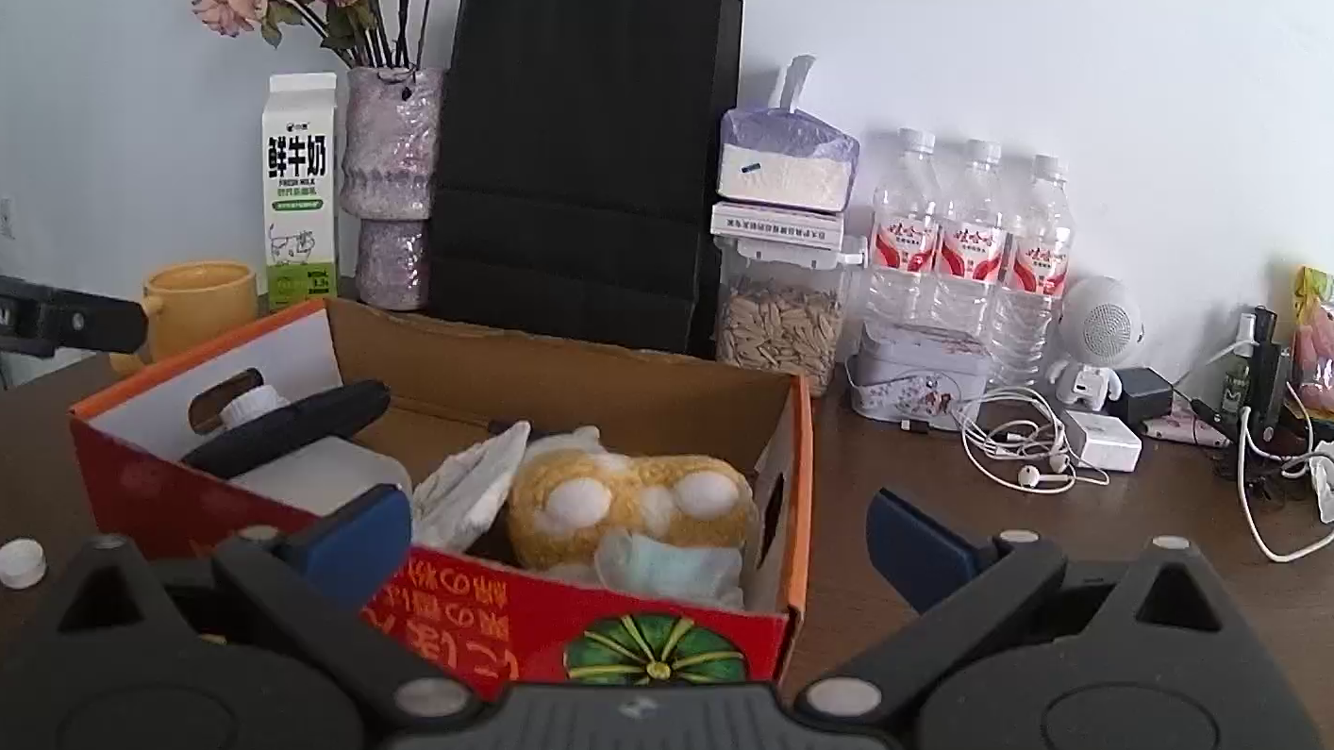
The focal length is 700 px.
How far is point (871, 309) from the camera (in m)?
0.587
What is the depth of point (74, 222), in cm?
101.5
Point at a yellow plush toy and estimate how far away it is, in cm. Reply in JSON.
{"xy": [629, 505], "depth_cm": 27.0}
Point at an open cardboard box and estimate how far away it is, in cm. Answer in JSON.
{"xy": [471, 349], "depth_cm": 44.3}
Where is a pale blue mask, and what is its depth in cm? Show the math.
Location: (667, 566)
Endpoints: (594, 559), (739, 579)
Size in pixels = sqrt((739 - 594)^2 + (579 - 559)^2) = 146 px
Actual size: about 5.3 cm
Distance = focal length * actual size / size in pixels = 700 * 5.3 / 146 = 25.4 cm
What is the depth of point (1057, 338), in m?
0.564
